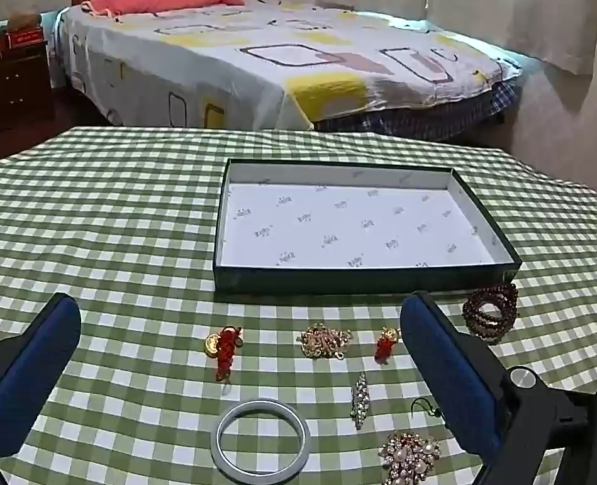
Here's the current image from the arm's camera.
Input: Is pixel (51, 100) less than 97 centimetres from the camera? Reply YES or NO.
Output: NO
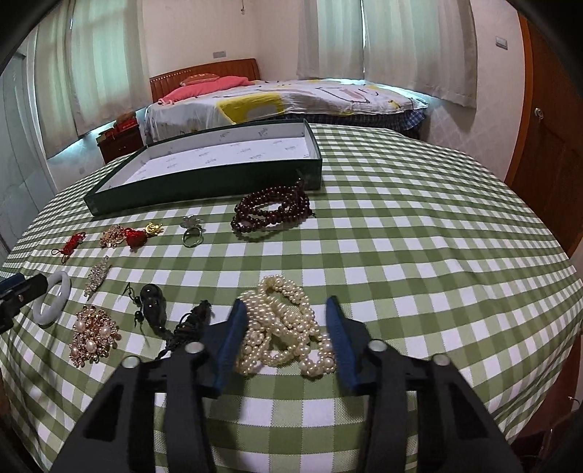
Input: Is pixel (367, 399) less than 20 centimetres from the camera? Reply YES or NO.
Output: YES
